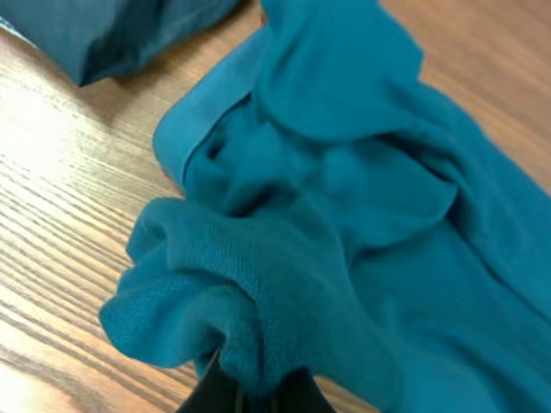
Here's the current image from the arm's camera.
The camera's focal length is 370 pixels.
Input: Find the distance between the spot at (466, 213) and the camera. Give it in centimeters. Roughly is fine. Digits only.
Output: 32
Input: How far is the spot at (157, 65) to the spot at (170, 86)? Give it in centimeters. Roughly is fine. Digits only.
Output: 2
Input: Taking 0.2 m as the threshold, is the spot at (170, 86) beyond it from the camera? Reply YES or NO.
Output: YES.
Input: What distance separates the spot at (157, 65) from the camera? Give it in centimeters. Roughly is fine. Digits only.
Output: 30
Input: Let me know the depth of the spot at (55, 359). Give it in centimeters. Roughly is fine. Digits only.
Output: 25
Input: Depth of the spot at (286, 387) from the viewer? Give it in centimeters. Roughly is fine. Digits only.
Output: 6
